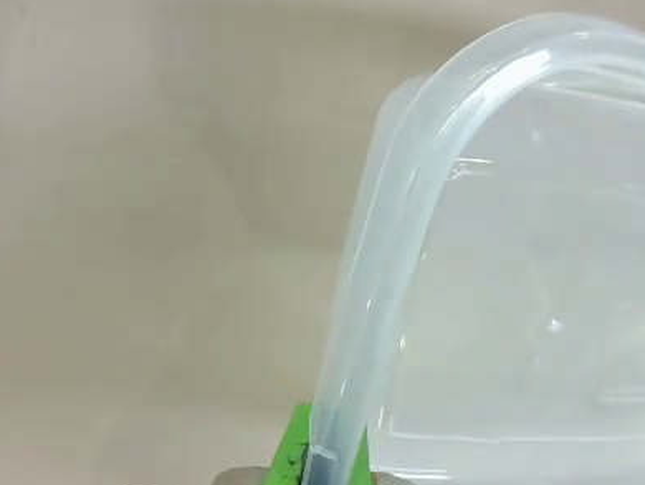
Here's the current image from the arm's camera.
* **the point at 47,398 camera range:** 304 mm
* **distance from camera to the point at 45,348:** 295 mm
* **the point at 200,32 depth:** 273 mm
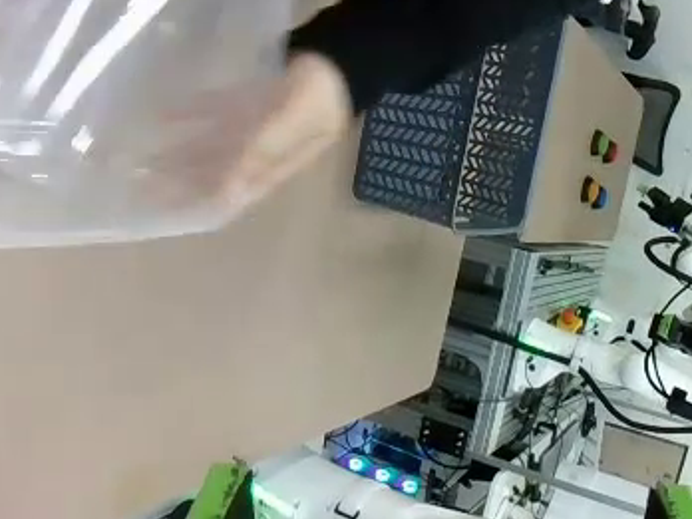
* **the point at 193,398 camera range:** 726 mm
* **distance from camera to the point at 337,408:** 965 mm
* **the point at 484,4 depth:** 413 mm
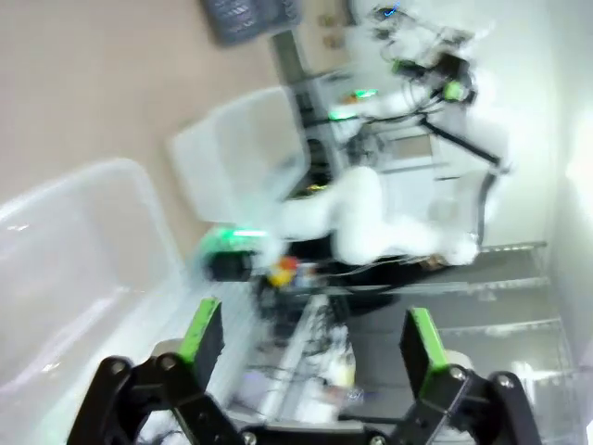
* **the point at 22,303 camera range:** 318 mm
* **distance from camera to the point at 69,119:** 390 mm
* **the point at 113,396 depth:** 80 mm
